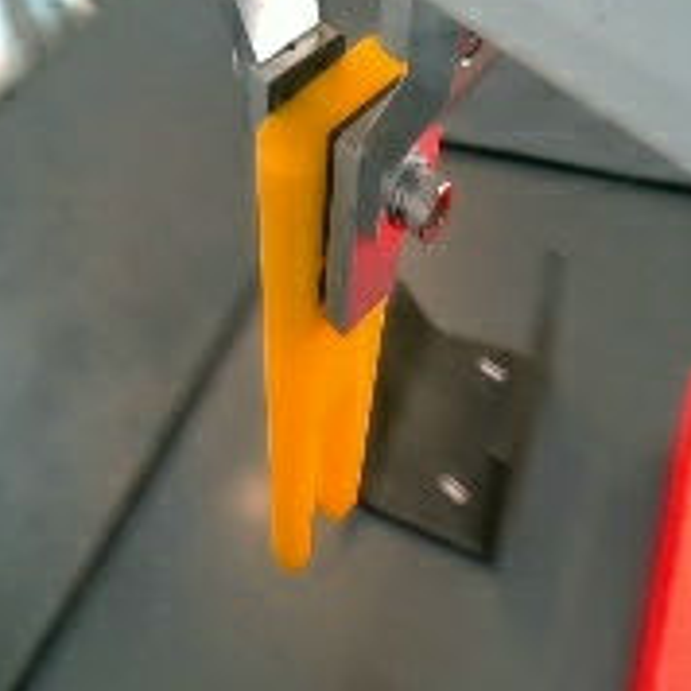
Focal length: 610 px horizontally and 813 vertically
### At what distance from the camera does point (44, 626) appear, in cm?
33.9 centimeters

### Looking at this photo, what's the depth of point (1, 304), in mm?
370 millimeters

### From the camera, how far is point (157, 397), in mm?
414 millimeters

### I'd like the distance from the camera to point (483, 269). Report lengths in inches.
18.7 inches

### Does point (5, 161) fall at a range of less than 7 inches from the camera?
No

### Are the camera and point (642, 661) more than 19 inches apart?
No

